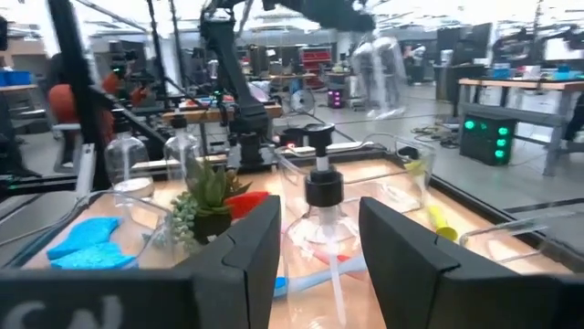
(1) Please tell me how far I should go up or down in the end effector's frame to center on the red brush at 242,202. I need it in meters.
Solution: down by 0.137
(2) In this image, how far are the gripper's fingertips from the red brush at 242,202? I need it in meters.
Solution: 0.310
